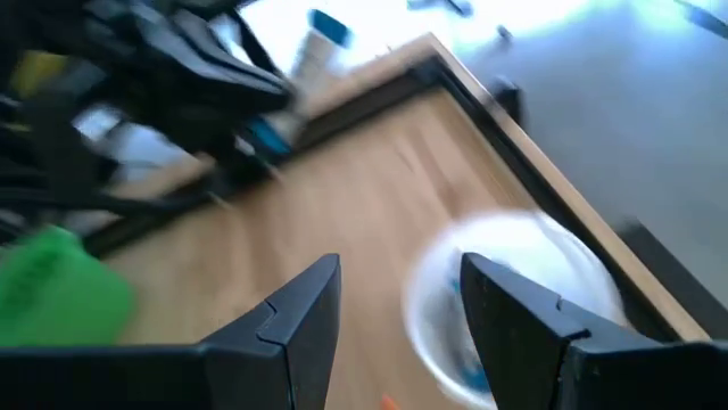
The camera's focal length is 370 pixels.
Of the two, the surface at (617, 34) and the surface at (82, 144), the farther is the surface at (617, 34).
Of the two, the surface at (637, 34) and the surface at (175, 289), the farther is the surface at (637, 34).
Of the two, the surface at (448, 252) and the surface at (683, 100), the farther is the surface at (683, 100).
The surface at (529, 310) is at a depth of 7.0 centimeters.
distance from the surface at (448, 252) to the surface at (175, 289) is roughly 43.8 centimeters
